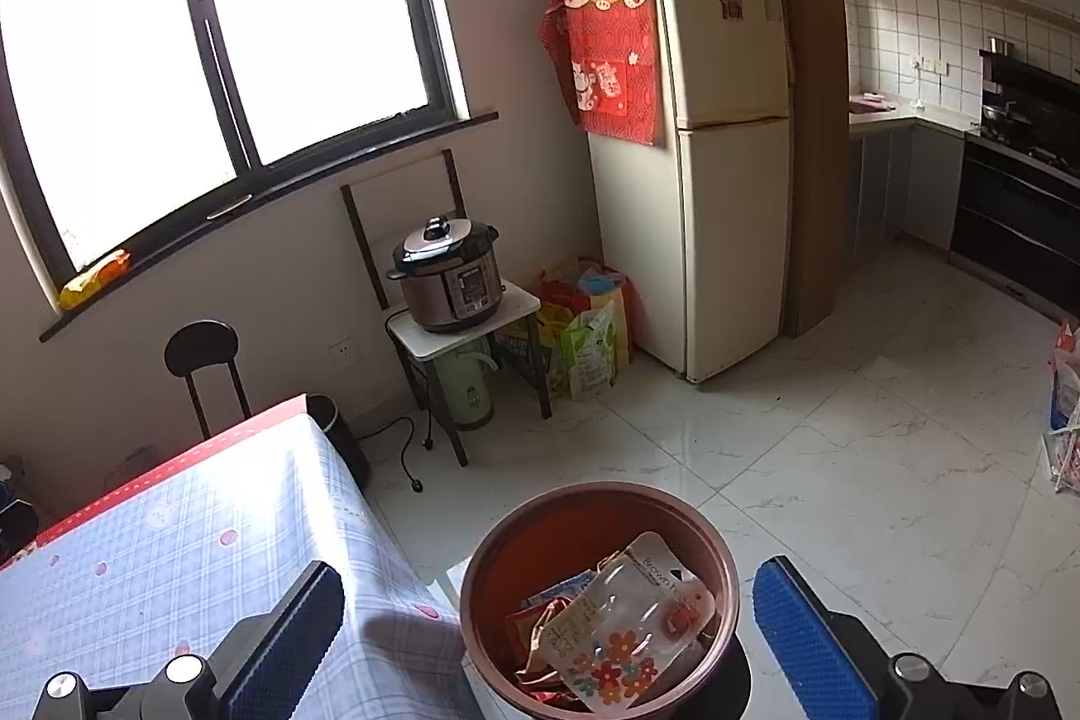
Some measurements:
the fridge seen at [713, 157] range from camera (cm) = 119.4
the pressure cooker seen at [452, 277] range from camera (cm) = 123.9
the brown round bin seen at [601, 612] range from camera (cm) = 42.4
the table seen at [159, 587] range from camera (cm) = 47.2
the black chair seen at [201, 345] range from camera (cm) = 100.3
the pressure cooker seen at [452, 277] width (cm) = 28.5
